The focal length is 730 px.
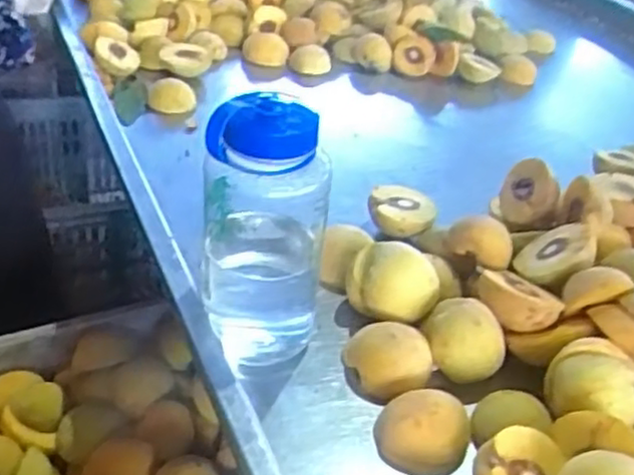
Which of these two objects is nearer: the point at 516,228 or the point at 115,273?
the point at 516,228

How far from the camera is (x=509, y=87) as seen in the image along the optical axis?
1131mm

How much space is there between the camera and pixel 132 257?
1113 mm

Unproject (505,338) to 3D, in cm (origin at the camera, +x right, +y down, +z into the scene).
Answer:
(15.5, 8.3, 60.0)

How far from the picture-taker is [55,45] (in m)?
1.384

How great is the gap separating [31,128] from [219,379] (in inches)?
36.98

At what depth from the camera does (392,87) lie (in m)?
1.121

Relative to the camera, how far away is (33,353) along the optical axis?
786mm

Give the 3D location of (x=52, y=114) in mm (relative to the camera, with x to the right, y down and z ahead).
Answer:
(-464, -216, 1264)

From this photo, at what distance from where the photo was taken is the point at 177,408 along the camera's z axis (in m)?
0.733

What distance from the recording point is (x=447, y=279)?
2.141 ft

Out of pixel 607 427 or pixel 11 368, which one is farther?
pixel 11 368

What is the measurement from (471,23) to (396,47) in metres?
0.216

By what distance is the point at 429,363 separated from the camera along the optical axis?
57.3cm

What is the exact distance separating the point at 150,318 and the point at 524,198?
0.431 metres

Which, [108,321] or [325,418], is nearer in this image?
[325,418]

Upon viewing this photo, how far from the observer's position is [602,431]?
0.500m

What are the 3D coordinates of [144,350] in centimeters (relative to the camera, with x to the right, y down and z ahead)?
(-18.9, 12.4, 79.3)

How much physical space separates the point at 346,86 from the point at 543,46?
43.8 cm

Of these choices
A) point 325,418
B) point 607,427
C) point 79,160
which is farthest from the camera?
point 79,160

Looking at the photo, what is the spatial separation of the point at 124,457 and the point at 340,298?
0.252 meters

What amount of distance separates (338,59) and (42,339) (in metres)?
0.649

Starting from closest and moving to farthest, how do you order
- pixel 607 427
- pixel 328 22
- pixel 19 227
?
pixel 607 427 < pixel 19 227 < pixel 328 22
